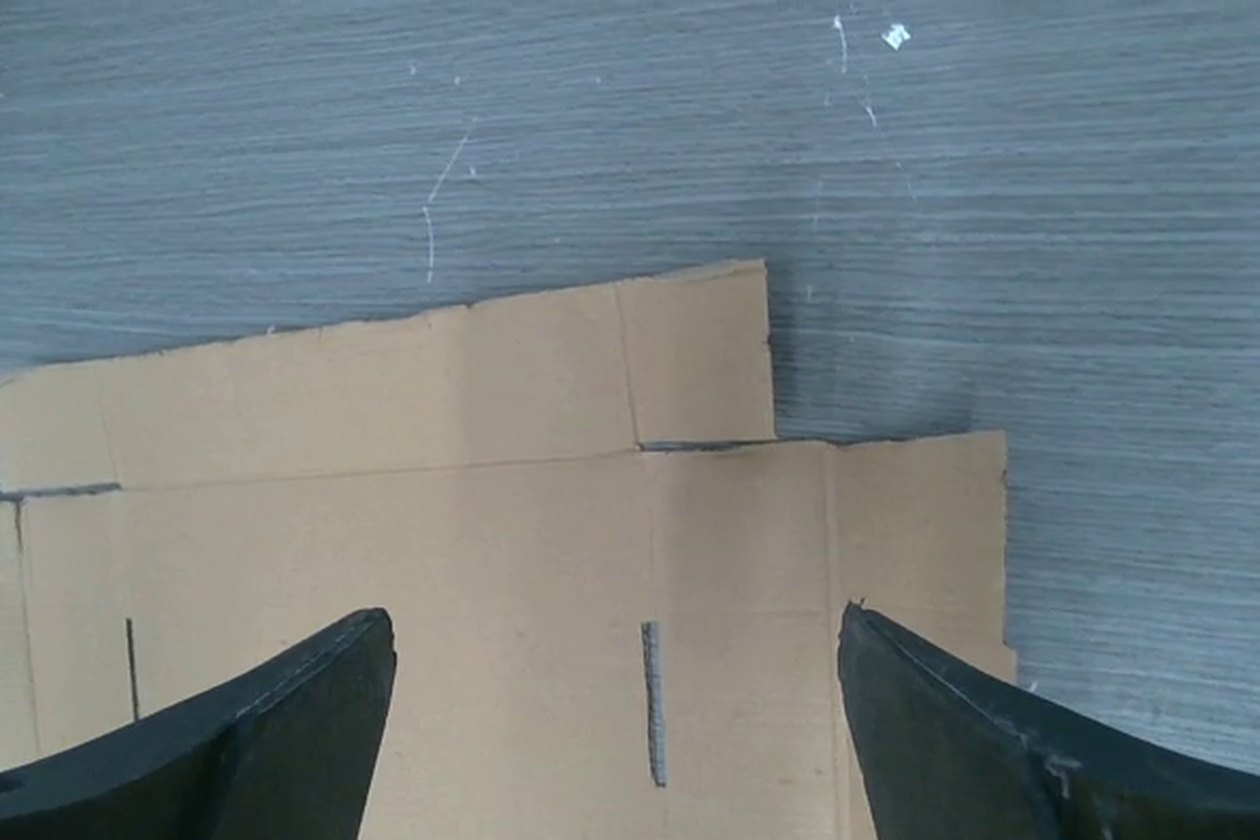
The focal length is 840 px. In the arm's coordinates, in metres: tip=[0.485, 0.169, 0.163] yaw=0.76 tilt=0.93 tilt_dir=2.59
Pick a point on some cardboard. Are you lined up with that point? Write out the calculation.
Cardboard: pixel (519, 548)
Going straight down, the gripper lands at: (753, 578)
Gap right in the image ≈ -0.089 m
Gap up in the image ≈ 0.010 m
Image right, in the arm's axes = (cos(yaw), sin(yaw)) = (cos(0.76), sin(0.76)) = (0.725, 0.689)
Image up, in the arm's axes = (-sin(yaw), cos(yaw)) = (-0.689, 0.725)
Move = gap right · image right + gap up · image up = -0.089 · (0.725, 0.689) + 0.010 · (-0.689, 0.725) = (-0.071, -0.054) m
Target = tip + move = (0.485, 0.169) + (-0.071, -0.054) = (0.414, 0.115) m
Length of the move = √((-0.071)² + (-0.054)²) = 0.089 m
Lined up (within 0.02 m)? 0.089 ≥ 0.02, so no
